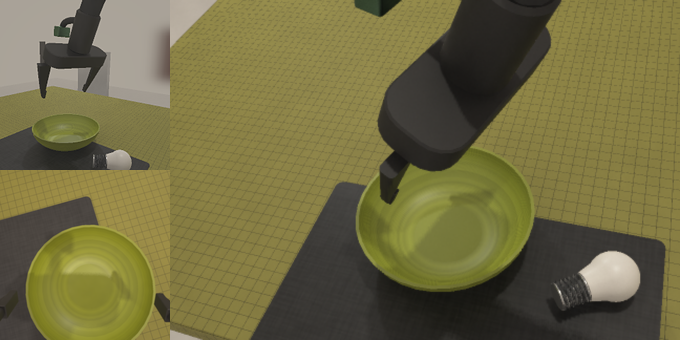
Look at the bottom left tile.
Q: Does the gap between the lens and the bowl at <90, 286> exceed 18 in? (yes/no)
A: no
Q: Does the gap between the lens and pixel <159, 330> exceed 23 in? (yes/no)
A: no
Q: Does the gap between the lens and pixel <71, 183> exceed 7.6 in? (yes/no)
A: yes
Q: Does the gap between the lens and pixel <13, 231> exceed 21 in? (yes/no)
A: no
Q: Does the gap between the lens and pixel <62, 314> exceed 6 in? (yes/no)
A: yes
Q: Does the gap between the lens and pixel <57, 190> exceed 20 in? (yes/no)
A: no
